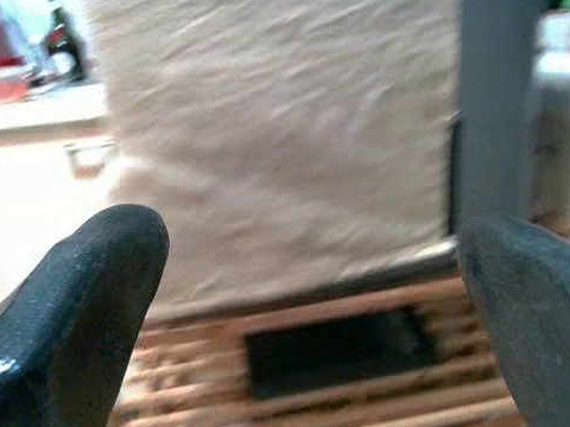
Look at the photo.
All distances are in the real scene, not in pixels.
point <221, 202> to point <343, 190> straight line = 11 cm.
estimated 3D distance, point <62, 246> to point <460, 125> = 42 cm.
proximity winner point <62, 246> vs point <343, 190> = Point <62, 246>.
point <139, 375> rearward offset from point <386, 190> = 24 cm.
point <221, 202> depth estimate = 42 cm.
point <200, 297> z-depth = 46 cm.
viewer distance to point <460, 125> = 44 cm.
